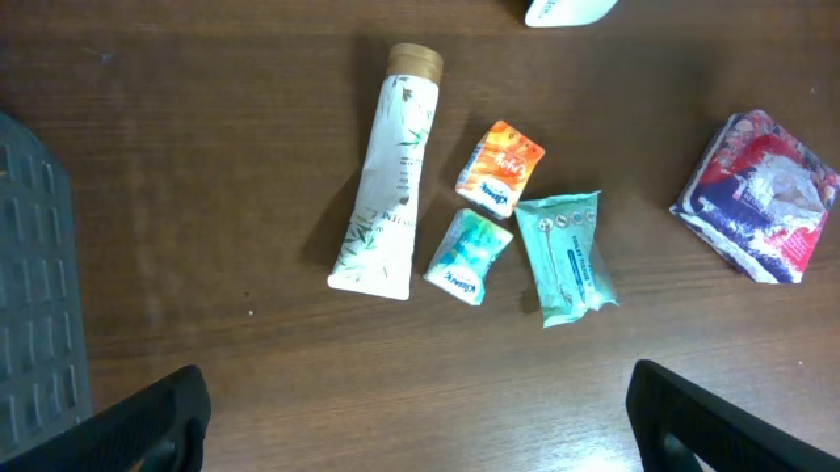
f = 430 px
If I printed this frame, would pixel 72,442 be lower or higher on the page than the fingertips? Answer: lower
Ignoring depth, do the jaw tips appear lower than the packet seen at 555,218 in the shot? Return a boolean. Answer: true
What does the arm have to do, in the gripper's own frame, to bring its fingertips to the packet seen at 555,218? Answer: right: 12.2cm, then down: 8.2cm, then forward: 28.4cm
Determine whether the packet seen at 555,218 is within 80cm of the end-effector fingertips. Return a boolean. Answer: true
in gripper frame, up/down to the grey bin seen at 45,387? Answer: down: 12.7cm
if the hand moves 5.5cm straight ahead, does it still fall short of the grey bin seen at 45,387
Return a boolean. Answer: true
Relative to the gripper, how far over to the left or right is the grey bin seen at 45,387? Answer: left: 23.3cm
